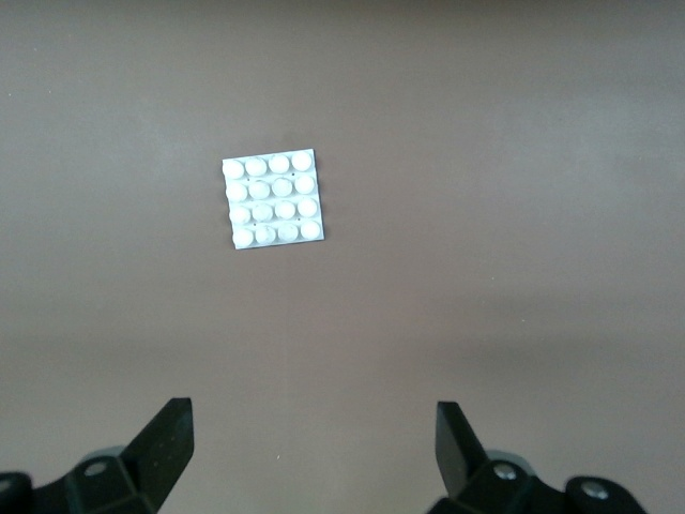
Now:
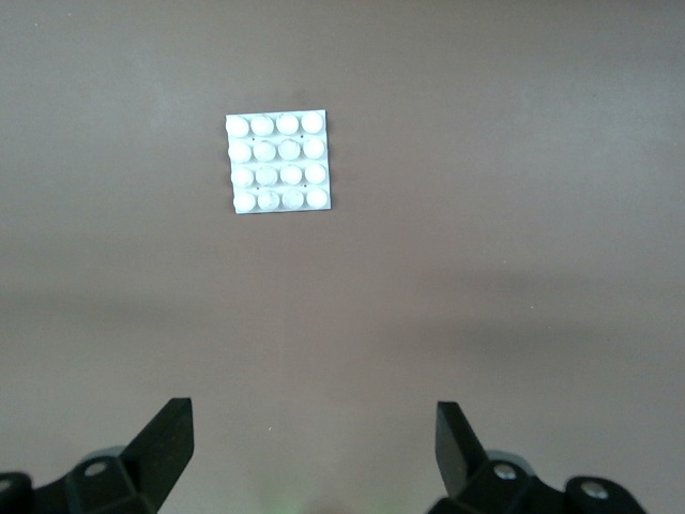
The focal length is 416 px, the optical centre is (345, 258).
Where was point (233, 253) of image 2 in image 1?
[235, 286]
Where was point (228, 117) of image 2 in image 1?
[224, 161]
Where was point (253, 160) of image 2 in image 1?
[249, 198]
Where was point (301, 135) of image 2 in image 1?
[292, 173]
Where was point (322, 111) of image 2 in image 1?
[310, 150]
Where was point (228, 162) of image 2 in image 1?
[226, 202]
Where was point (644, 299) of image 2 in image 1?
[630, 305]
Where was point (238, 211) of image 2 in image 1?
[237, 247]
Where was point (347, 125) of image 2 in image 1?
[334, 161]
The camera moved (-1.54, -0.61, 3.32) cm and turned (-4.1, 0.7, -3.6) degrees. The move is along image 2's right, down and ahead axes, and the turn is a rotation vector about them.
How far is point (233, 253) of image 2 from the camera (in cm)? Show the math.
In image 1: (235, 286)
Lens distortion: small
Corrected for the turn = (235, 286) rotated by (4.1, -0.7, 3.6) degrees = (229, 249)
Disparity in x = 229 − 233 = -4 px, too small to triangulate
Depth ≈ 57.5 cm
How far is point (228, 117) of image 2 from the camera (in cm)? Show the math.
In image 1: (224, 161)
Lens distortion: small
Corrected for the turn = (224, 161) rotated by (4.1, -0.7, 3.6) degrees = (223, 121)
Disparity in x = 223 − 228 = -5 px, too small to triangulate
Depth ≈ 52.8 cm
